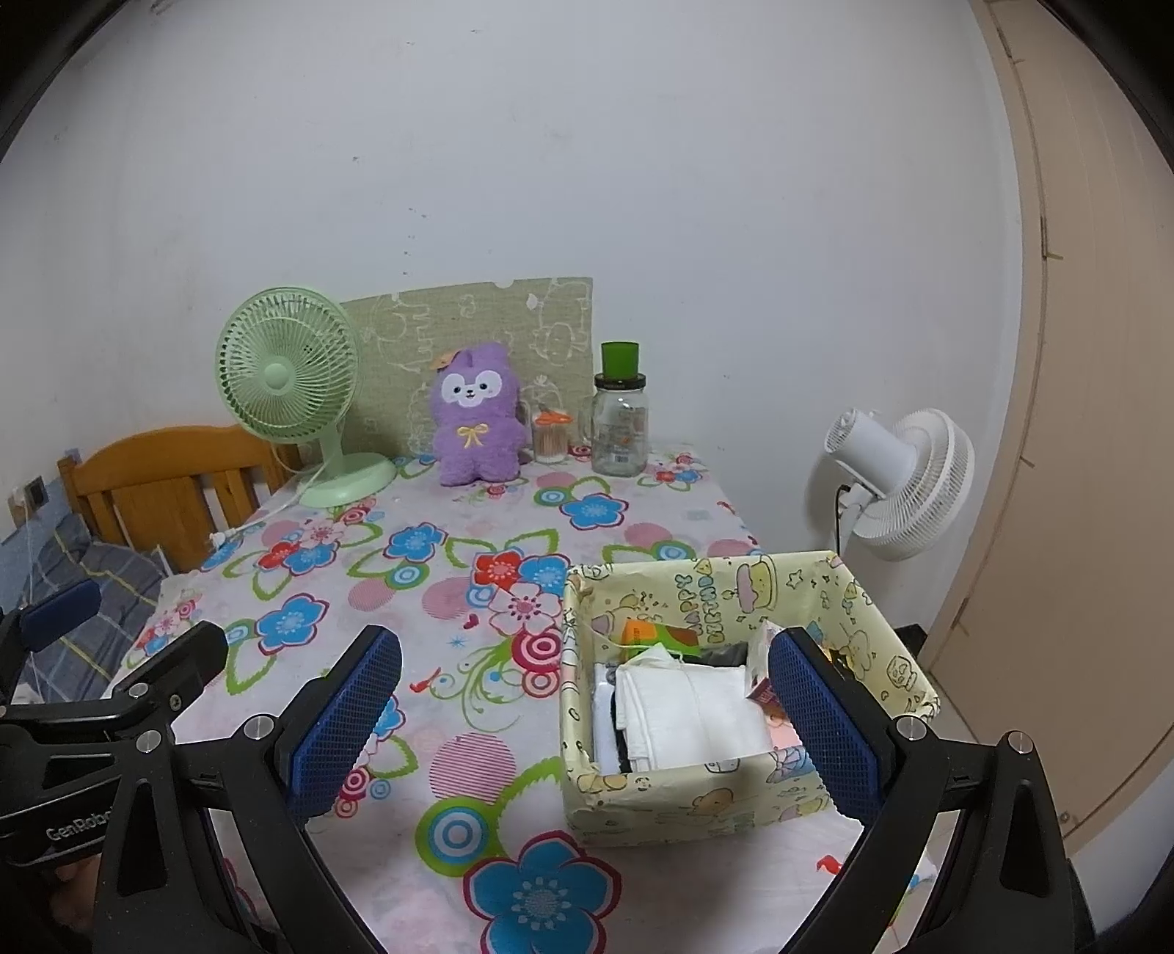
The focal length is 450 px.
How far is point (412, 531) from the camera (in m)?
0.530
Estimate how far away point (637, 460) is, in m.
0.646
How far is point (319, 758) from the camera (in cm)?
6.1
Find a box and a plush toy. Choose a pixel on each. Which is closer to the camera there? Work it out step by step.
Box: pixel (723, 597), depth ~ 30.1 cm
Plush toy: pixel (478, 439), depth ~ 62.3 cm
Compare the depths: 30.1 < 62.3
Answer: box
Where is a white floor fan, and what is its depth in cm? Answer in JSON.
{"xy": [910, 472], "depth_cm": 61.7}
